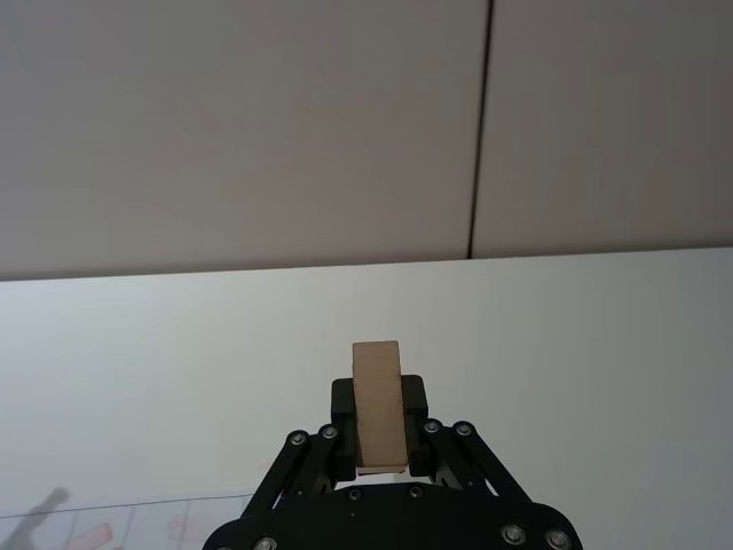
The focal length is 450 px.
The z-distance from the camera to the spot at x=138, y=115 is 32 centimetres.
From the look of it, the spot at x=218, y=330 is 36 centimetres from the camera.
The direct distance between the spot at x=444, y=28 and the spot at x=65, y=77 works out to 25 centimetres.
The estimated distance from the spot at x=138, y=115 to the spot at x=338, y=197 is 16 centimetres.
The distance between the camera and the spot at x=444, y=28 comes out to 28 centimetres.
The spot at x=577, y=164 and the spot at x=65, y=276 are 46 centimetres apart.
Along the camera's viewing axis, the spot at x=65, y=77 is 30 centimetres out.
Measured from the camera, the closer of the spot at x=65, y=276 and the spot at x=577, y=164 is the spot at x=577, y=164.
